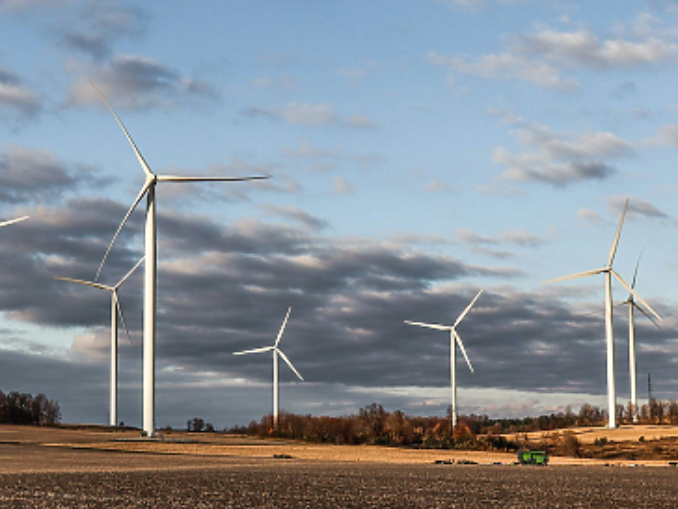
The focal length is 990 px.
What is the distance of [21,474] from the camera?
6663 centimetres

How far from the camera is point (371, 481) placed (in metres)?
67.1

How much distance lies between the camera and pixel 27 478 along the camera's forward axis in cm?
6171

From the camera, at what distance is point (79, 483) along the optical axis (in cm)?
5668

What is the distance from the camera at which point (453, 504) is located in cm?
4579
